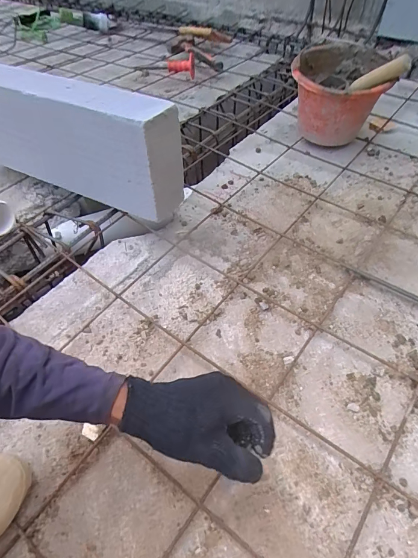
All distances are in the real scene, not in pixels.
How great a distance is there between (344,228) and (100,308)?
528 millimetres

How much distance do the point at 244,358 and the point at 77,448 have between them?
0.270 m

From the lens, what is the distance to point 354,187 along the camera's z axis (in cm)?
84.6

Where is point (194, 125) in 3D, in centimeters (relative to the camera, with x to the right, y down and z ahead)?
(-4.4, -47.8, 106.3)

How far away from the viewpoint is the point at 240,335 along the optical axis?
1.878 ft

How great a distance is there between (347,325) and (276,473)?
0.861 ft

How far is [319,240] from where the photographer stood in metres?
0.710

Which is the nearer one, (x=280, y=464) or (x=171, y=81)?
(x=280, y=464)

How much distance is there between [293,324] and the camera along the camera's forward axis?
581mm

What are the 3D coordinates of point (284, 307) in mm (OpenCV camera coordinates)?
(132, 50, 600)

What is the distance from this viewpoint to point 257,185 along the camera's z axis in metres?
0.860

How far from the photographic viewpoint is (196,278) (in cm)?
66.0

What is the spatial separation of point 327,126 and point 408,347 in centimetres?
61.2

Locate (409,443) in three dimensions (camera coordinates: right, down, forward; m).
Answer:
(0.269, 0.220, 0.458)

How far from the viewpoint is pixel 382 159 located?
3.029 feet

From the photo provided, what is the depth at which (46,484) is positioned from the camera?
451mm

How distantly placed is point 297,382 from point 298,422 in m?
0.059

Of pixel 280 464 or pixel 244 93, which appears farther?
pixel 244 93

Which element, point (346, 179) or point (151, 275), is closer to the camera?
point (151, 275)

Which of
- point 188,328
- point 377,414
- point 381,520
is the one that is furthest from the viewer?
point 188,328

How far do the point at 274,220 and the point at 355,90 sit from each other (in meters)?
0.389

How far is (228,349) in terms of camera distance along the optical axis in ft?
1.822

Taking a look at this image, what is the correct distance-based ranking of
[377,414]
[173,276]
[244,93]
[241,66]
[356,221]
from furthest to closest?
[241,66] > [244,93] > [356,221] > [173,276] > [377,414]
